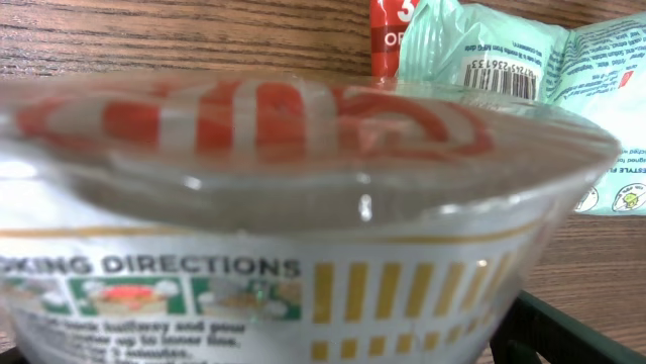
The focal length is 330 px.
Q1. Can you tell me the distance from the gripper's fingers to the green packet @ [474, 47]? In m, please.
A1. Approximately 0.085m

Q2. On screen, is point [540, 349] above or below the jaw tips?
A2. Below

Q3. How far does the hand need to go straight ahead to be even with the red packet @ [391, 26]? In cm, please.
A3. Approximately 4.6cm

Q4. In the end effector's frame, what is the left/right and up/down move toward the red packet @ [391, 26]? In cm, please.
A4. 2.3cm right, then 7.1cm up

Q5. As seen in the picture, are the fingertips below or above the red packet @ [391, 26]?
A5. Below

